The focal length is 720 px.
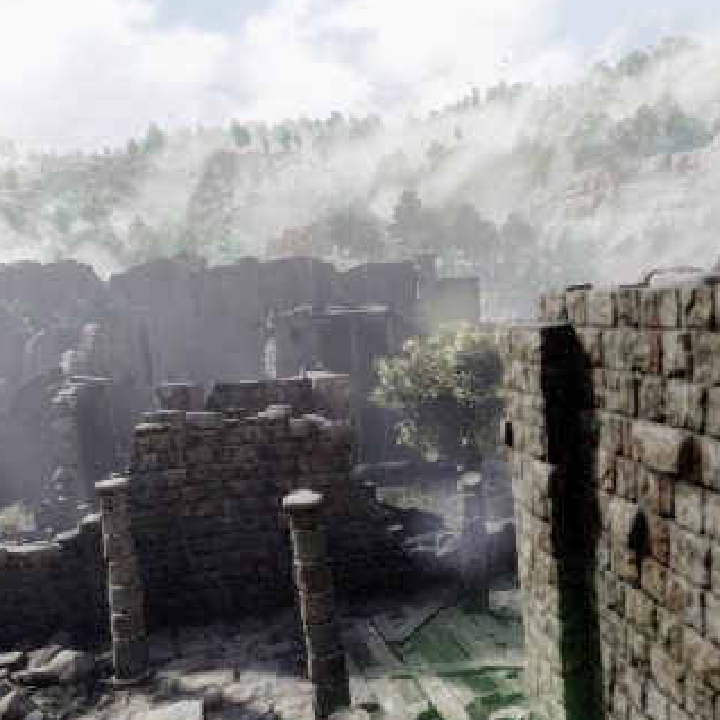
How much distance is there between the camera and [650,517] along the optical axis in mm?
6200

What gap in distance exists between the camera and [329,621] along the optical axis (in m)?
11.3

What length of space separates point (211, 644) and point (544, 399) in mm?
11199

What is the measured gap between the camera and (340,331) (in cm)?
4633

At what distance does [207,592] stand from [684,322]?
564 inches

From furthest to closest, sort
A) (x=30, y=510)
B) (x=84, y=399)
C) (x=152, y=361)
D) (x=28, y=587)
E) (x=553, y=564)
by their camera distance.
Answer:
(x=152, y=361) > (x=30, y=510) > (x=84, y=399) > (x=28, y=587) > (x=553, y=564)

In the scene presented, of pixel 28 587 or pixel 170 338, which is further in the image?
pixel 170 338

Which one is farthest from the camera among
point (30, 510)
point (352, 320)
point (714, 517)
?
point (352, 320)

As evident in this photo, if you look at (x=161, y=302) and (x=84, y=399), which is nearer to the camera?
(x=84, y=399)

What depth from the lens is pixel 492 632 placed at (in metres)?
14.3

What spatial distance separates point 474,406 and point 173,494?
1536 cm

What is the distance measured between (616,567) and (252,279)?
53.3 meters

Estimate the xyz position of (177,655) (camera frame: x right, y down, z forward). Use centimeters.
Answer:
(-373, 624, 1543)

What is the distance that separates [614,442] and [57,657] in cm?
1244

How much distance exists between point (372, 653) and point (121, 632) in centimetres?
481

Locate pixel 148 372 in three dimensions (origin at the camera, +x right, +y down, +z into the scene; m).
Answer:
(-13.22, 1.02, 48.84)

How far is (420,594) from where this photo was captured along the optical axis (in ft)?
57.5

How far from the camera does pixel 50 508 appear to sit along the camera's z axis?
27126 mm

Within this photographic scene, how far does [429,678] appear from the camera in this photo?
12.6 m

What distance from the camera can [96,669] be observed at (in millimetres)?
14435

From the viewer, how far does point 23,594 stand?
655 inches

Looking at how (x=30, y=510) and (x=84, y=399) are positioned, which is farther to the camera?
(x=30, y=510)

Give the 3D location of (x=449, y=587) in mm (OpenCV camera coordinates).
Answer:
(2300, 5771, 17750)
